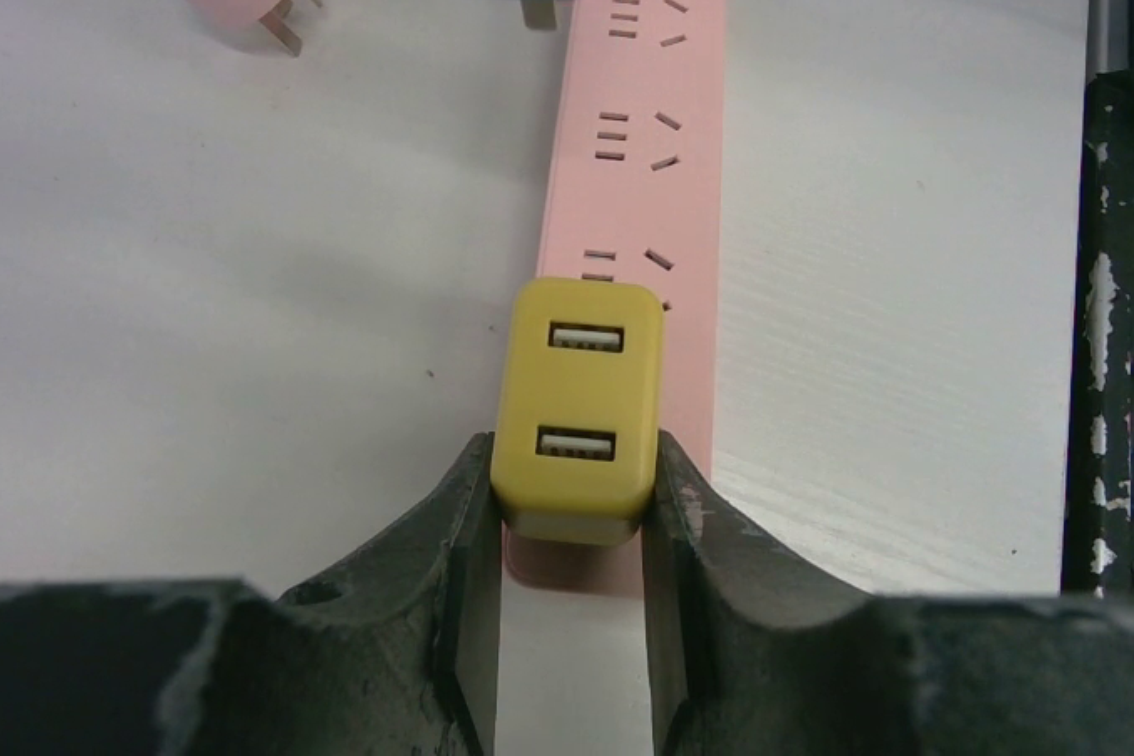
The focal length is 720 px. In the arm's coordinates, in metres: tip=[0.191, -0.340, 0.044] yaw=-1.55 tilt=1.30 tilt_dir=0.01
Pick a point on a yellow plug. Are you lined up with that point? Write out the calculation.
Yellow plug: at (577, 417)
Going straight down, the gripper lands at: (578, 447)
Offset right in the image ≈ -0.002 m
Offset up in the image ≈ -0.007 m, after correcting for the viewing angle (in raw pixels, the point is above the landing spot)
Image right, in the arm's axes = (cos(yaw), sin(yaw)) = (cos(-1.55), sin(-1.55)) = (0.021, -1.000)
Image up, in the arm's axes = (-sin(yaw), cos(yaw)) = (1.000, 0.021)
Move = offset right · image right + offset up · image up = -0.002 · (0.021, -1.000) + (-0.007) · (1.000, 0.021) = (-0.007, 0.002) m
Target = tip + move = (0.191, -0.340) + (-0.007, 0.002) = (0.184, -0.338) m
Distance to move = √((-0.007)² + 0.002²) = 0.007 m
Lined up (within 0.02 m)? 0.007 < 0.02, so yes
